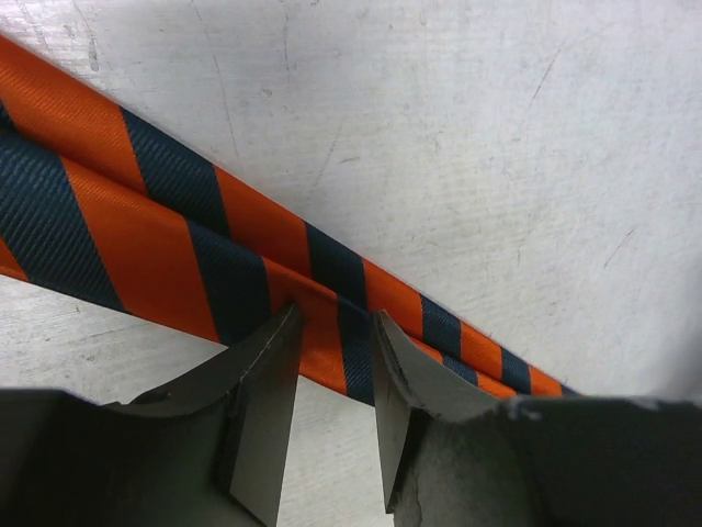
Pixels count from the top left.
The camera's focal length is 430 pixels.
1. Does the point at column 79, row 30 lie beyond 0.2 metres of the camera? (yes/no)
no
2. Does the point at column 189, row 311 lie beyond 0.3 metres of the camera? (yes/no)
no
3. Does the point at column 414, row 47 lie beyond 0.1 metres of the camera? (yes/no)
yes
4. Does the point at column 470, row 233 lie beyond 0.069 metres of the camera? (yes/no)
yes
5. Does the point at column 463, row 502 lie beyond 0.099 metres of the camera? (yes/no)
no
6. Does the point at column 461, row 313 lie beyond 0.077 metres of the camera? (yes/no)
yes
